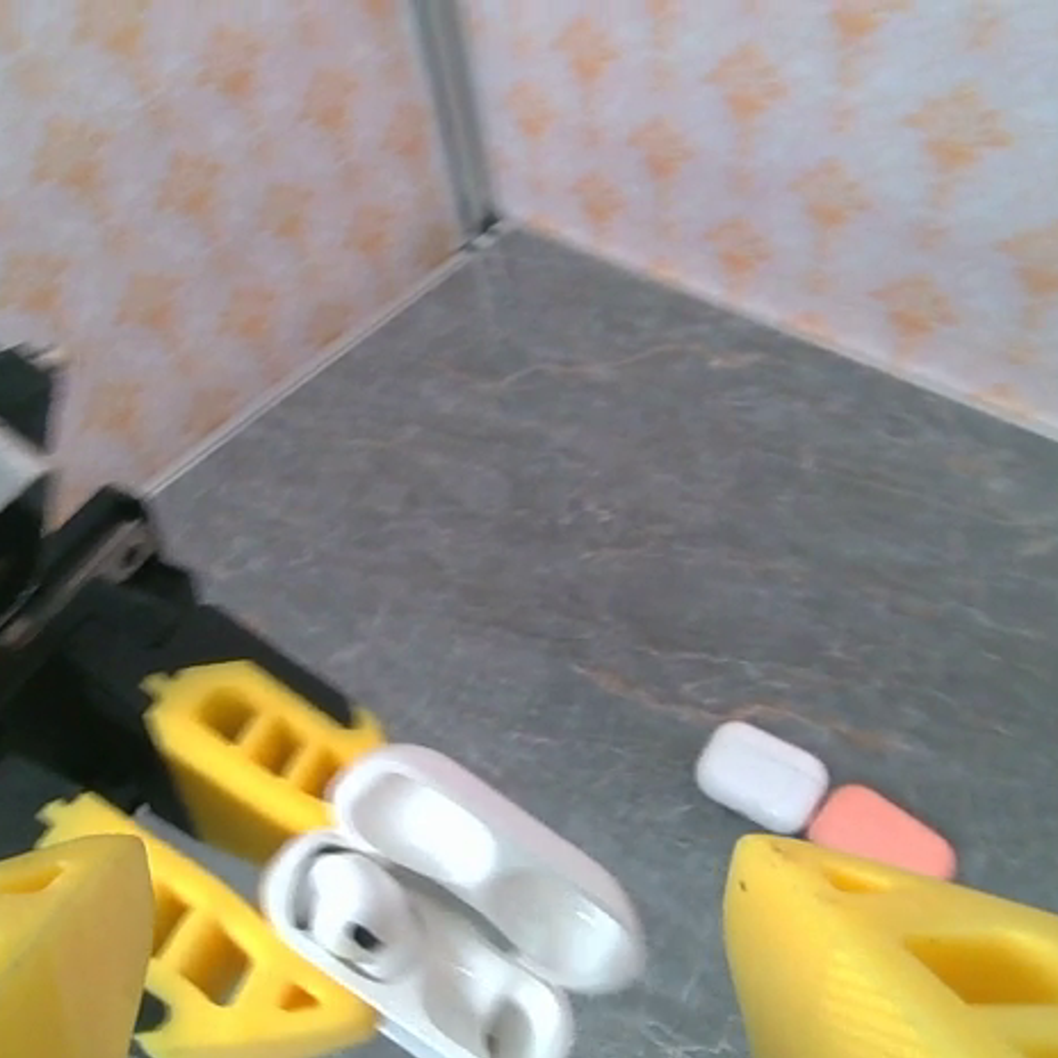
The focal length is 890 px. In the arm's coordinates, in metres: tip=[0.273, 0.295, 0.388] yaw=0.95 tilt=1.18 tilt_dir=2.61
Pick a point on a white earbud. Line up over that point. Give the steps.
White earbud: pixel (363, 922)
Where the gripper would land: (541, 1041)
Offset right in the image ≈ -0.025 m
Offset up in the image ≈ 0.014 m
Image right, in the arm's axes = (cos(yaw), sin(yaw)) = (cos(0.95), sin(0.95)) = (0.582, 0.813)
Image up, in the arm's axes = (-sin(yaw), cos(yaw)) = (-0.813, 0.582)
Move = offset right × image right + offset up × image up = -0.025 × (0.582, 0.813) + 0.014 × (-0.813, 0.582) = (-0.026, -0.012) m
Target = tip + move = (0.273, 0.295) + (-0.026, -0.012) = (0.247, 0.283) m
Length of the move = √((-0.026)² + (-0.012)²) = 0.029 m
Lined up already (within 0.02 m)? 0.029 ≥ 0.02, so no
